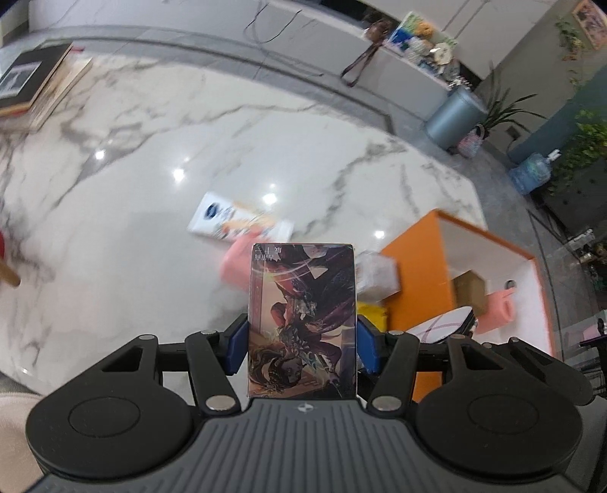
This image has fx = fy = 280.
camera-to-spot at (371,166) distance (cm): 48.3
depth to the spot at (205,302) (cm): 27.7
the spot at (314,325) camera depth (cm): 13.7
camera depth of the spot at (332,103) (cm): 130.4
